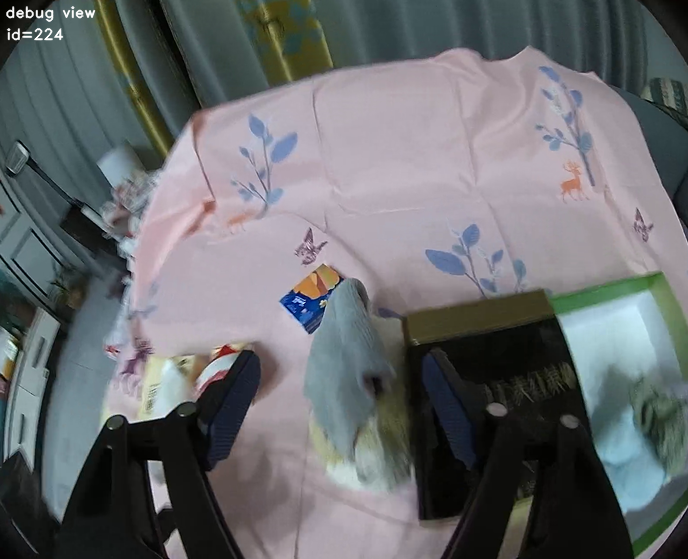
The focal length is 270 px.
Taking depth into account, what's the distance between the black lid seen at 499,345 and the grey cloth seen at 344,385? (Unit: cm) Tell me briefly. Best guess: 10.8 cm.
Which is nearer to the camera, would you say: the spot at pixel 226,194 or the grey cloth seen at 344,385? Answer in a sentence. The grey cloth seen at 344,385 sits closer.
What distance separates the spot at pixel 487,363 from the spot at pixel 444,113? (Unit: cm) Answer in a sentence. I get 39.9 cm.
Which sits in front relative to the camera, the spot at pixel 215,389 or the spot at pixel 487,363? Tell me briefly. the spot at pixel 215,389
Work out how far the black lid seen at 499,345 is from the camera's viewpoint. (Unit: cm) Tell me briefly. Around 15.4 cm.
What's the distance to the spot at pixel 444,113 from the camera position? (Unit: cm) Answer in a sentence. The depth is 36.6 cm.
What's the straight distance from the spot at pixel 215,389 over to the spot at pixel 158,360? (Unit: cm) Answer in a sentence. I'd say 26.6 cm.
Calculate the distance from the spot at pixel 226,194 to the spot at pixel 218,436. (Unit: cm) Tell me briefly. Straight line: 54.9 cm.
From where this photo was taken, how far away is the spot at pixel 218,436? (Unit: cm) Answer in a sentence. It's roughly 6.8 cm from the lens.
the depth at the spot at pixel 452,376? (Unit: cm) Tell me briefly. 8.9 cm or so.
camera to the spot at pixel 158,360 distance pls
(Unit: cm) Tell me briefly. Roughly 26.6 cm.
